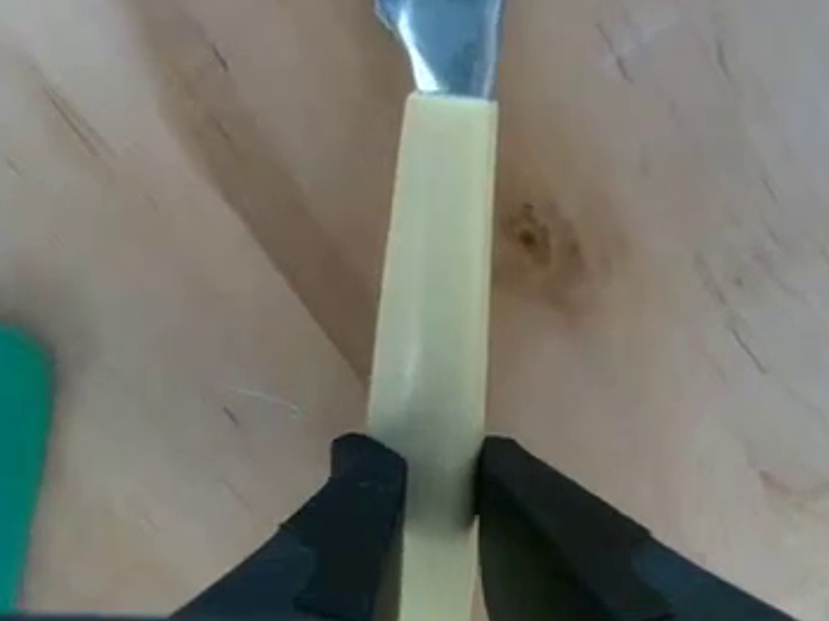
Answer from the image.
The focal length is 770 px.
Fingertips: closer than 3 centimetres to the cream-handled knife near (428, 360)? Yes.
